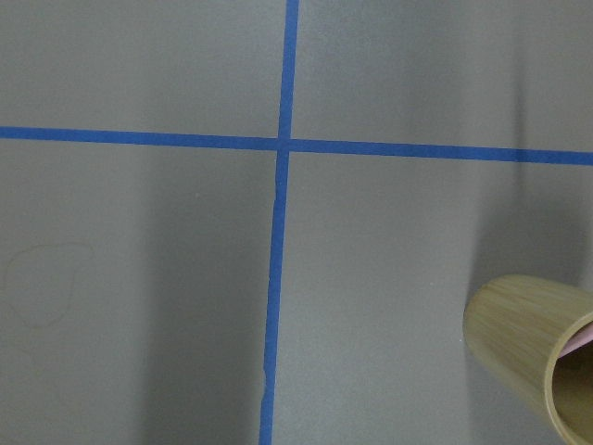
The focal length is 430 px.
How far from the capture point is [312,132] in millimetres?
341

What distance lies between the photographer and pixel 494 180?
1.089 ft

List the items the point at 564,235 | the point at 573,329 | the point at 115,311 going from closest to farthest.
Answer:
1. the point at 573,329
2. the point at 564,235
3. the point at 115,311

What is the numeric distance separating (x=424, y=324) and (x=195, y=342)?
0.18 meters

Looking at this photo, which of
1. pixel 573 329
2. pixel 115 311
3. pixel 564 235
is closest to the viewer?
pixel 573 329

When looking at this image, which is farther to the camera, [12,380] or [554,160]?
[12,380]

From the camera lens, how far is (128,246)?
351mm

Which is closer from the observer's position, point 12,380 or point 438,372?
point 438,372

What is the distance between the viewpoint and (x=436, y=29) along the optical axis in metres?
0.34

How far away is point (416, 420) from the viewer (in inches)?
13.23

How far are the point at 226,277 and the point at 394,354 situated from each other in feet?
0.48

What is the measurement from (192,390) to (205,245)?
11.8cm

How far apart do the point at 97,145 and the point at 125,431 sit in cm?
23.6

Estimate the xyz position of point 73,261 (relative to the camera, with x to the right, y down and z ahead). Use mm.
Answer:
(-185, 34, 354)

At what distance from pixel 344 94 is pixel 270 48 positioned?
70 mm

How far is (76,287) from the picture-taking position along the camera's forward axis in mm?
354

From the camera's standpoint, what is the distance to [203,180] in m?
0.35

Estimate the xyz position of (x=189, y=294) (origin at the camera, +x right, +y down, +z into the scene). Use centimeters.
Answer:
(-8.8, 5.9, 34.7)

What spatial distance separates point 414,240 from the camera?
0.34 metres

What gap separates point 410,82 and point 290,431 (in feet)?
0.96

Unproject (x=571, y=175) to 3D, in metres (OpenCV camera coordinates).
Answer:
(0.210, -0.035, 0.328)

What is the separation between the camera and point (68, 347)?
0.35 metres

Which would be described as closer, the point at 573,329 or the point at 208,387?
the point at 573,329
